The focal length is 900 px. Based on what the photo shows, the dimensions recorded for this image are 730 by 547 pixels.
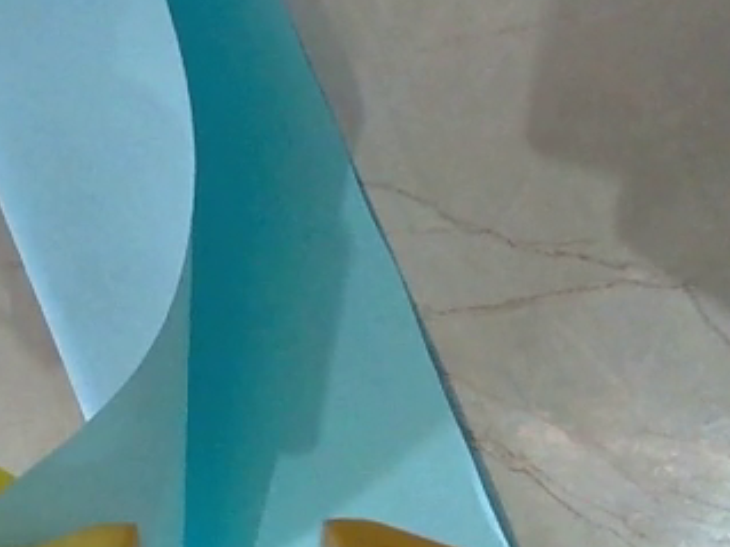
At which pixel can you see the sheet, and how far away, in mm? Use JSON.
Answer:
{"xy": [44, 92], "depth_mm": 186}

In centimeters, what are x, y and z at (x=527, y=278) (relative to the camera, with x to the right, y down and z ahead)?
(2.2, 0.1, 12.9)

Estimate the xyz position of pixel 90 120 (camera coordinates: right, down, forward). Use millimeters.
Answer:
(-56, -32, 178)

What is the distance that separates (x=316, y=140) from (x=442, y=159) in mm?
23

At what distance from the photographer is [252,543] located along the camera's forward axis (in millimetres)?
179

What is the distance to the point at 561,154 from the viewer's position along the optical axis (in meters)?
0.121

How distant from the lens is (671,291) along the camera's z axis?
118mm

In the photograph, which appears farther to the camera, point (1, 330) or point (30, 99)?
point (1, 330)

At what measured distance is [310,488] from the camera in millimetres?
166

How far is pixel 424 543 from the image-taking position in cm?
8.6

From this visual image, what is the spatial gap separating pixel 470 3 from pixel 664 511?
2.82 inches

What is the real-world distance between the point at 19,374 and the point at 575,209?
0.516 feet

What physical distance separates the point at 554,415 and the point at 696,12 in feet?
0.185

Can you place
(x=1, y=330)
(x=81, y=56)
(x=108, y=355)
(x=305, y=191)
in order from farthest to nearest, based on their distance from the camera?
(x=1, y=330) > (x=108, y=355) > (x=81, y=56) > (x=305, y=191)

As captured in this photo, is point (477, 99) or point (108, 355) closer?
point (477, 99)

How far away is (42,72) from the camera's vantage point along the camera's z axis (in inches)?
7.26

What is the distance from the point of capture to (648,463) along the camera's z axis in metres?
0.126

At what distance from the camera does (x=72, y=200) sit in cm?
18.9
